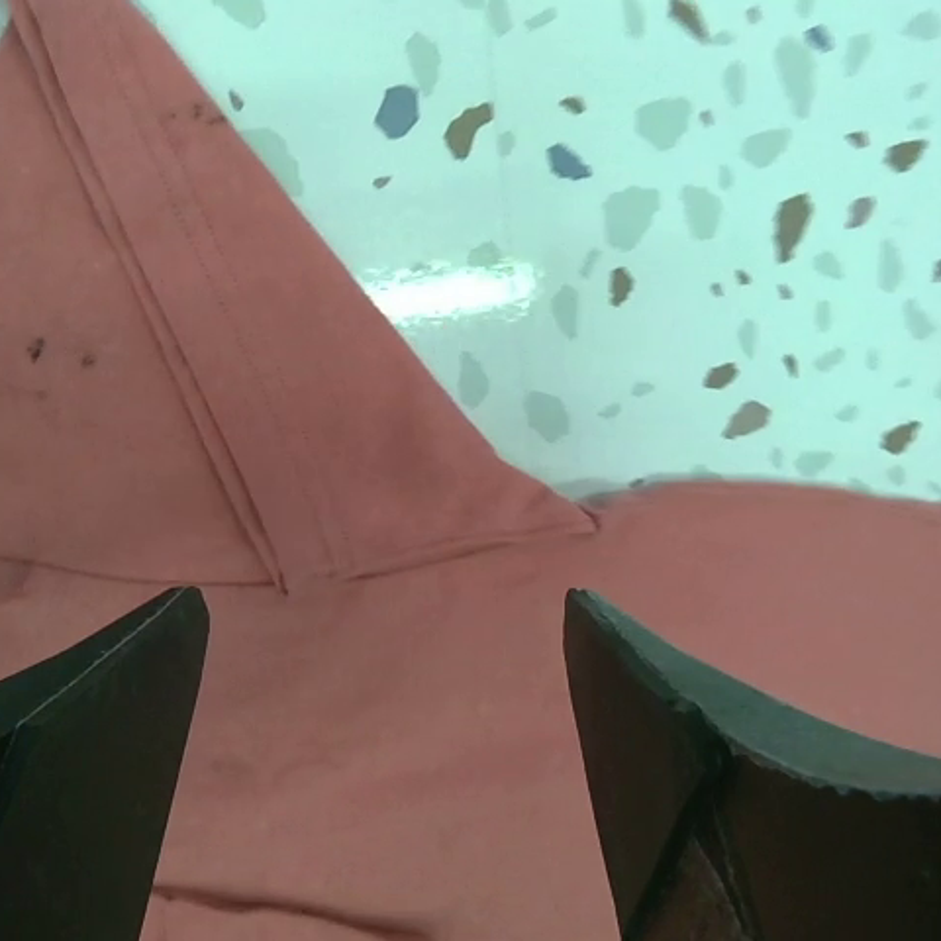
Is the cloth at x=122, y=387 still farther away than 34 mm along the line the tool tip is pointing? Reply YES or NO. YES
The gripper needs to line up with the cloth at x=122, y=387; what side-to-side move does that take, in mm? Digits only. Positive means right. -74
